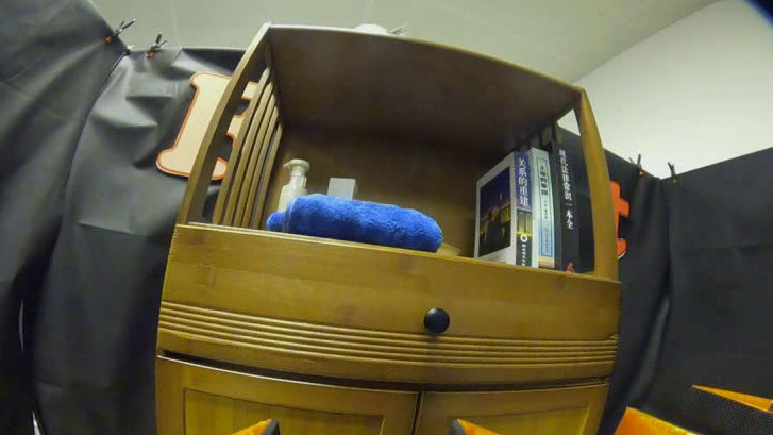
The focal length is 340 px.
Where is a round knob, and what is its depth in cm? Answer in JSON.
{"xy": [436, 319], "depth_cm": 30.8}
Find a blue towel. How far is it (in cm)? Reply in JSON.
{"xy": [355, 220], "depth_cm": 35.3}
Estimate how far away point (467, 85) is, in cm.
52.0
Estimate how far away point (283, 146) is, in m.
0.715
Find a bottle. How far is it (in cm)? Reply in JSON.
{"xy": [295, 188], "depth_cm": 58.0}
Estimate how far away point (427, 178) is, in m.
0.724
